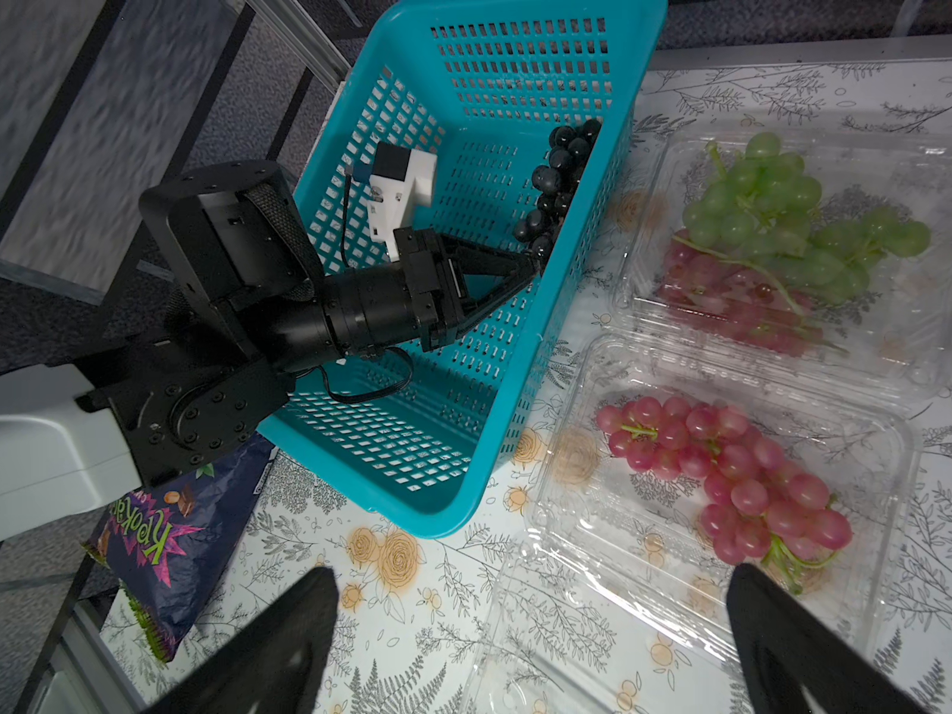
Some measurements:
**Is the basket seen at (x=445, y=383) on the gripper's right or left side?**
Left.

**Suppose you drive the end effector forward by 40 cm. Would you still come up short of the basket seen at (x=445, y=383)? True or false?**
False.

